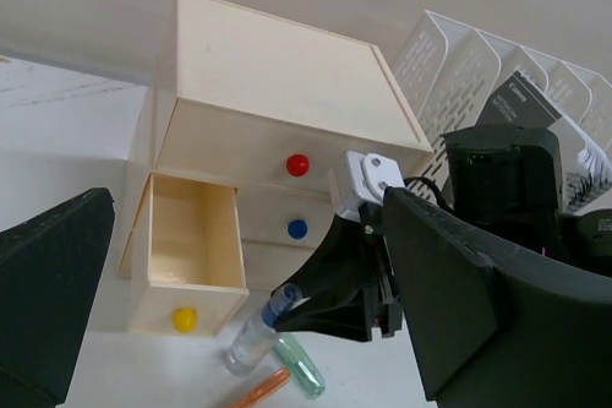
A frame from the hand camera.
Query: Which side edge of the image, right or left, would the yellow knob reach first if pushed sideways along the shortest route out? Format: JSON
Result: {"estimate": "left"}
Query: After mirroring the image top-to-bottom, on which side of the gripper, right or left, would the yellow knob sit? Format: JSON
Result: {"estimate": "left"}
